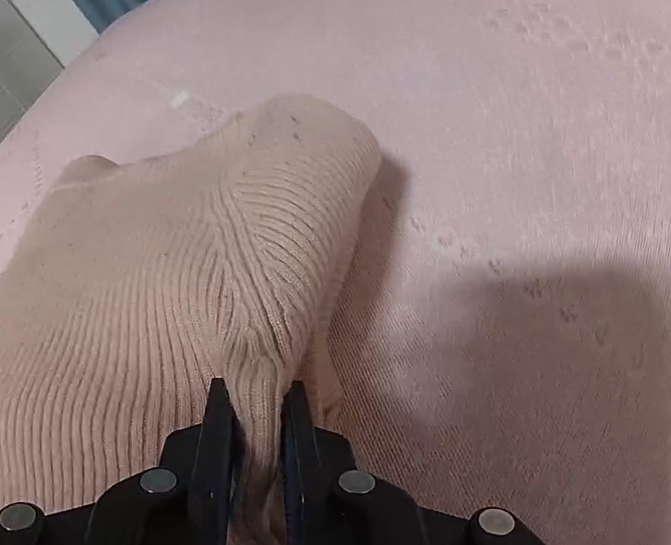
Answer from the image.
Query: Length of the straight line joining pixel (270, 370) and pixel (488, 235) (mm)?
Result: 135
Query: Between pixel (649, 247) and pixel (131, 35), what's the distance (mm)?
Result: 1144
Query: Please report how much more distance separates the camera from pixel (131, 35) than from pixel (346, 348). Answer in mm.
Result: 741
